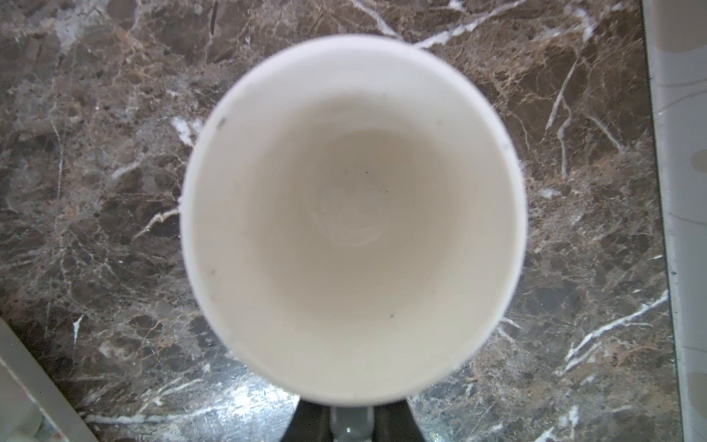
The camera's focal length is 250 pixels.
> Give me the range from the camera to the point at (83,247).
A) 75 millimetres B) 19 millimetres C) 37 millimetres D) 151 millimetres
D) 151 millimetres
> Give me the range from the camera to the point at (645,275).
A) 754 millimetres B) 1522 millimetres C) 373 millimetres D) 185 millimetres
D) 185 millimetres
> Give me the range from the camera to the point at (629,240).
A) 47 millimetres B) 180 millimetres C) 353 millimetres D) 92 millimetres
B) 180 millimetres
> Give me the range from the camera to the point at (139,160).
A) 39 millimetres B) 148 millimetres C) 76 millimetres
B) 148 millimetres
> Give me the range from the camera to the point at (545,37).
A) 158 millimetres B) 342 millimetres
A) 158 millimetres
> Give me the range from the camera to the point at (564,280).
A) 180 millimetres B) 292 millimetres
A) 180 millimetres
